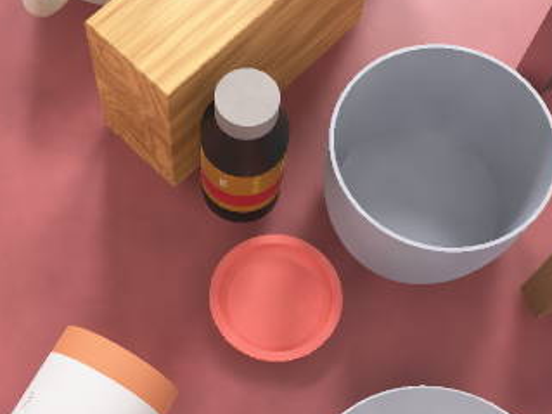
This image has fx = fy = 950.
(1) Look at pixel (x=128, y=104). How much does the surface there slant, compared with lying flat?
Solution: Roughly 90°.
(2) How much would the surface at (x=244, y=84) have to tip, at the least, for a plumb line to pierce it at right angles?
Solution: Roughly 0°.
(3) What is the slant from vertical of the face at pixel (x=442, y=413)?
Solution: Roughly 37°.
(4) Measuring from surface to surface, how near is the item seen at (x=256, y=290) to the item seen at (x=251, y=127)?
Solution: Roughly 1.3 cm.
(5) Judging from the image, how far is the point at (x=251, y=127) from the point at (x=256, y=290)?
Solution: Roughly 10.4 cm.
